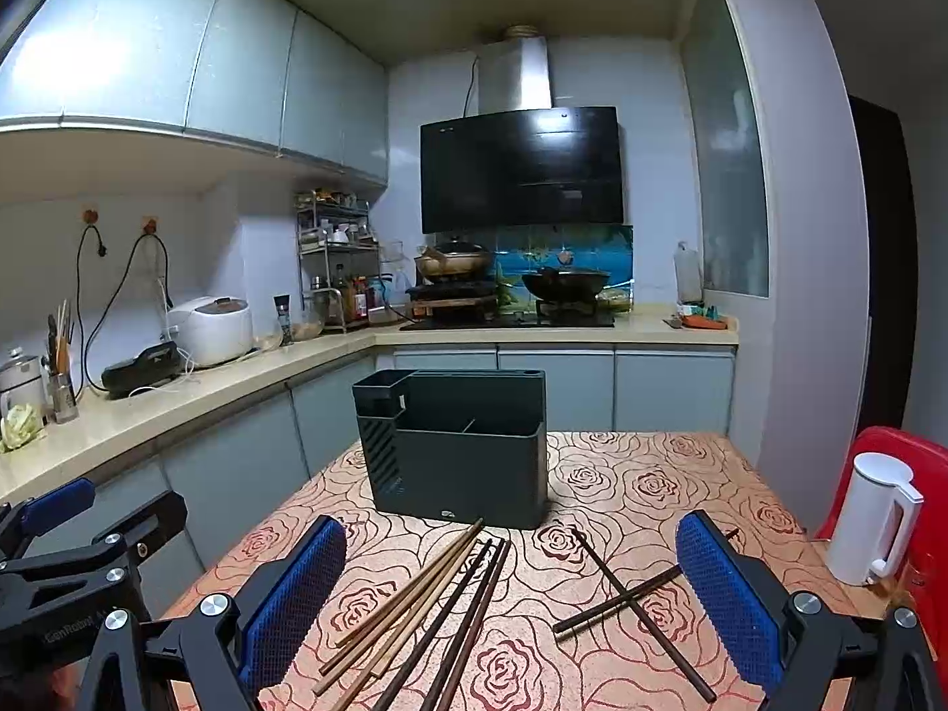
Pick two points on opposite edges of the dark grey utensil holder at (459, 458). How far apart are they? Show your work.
Actual size ≈ 17.3 cm
Opposite edges: (450, 370), (451, 520)
Size in pixels = √((451 − 450)² + (520 − 370)²) = 150 px
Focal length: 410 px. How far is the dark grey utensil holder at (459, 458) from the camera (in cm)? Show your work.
Distance = focal length × actual size ÷ size in pixels = 410 × 17.3 ÷ 150 = 47.3 cm
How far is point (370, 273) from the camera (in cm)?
176.9
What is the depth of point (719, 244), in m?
1.268
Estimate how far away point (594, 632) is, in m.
0.291
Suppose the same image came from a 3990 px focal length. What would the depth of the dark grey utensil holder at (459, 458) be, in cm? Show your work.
Distance = focal length × actual size ÷ size in pixels = 3990 × 17.3 ÷ 150 = 460.2 cm
